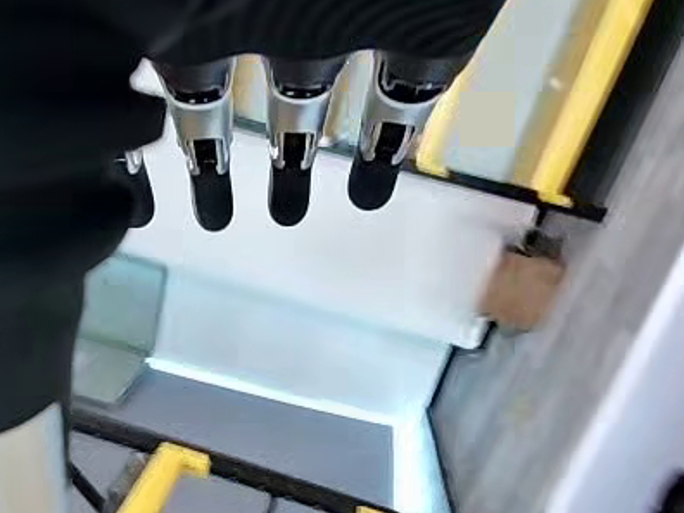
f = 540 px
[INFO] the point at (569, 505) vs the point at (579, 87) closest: the point at (569, 505)
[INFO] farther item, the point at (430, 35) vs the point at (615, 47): the point at (615, 47)
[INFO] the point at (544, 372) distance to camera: 1.45 m
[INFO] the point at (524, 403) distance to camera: 1.51 m
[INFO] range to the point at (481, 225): 1.67 m
